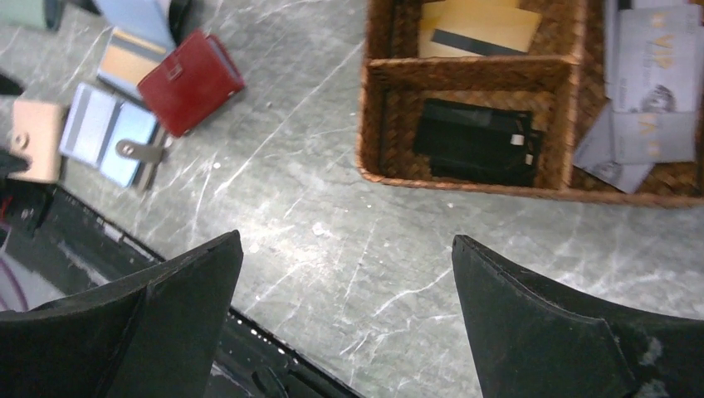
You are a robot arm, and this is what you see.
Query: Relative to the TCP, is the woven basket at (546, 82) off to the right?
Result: Yes
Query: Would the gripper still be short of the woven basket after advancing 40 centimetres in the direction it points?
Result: No
